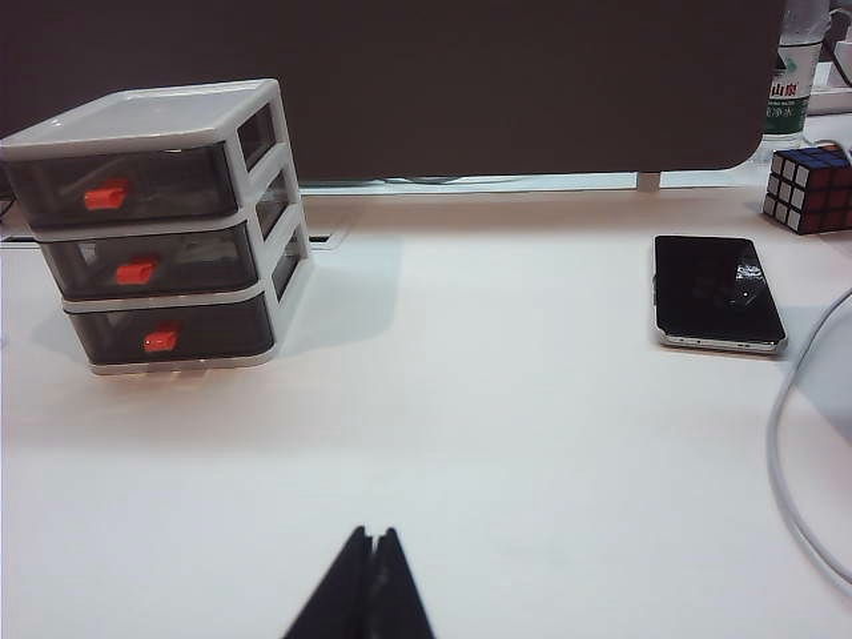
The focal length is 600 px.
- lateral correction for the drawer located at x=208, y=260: left
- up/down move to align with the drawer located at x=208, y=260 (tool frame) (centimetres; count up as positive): -8.5
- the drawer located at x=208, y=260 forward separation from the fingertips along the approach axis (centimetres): 27.6
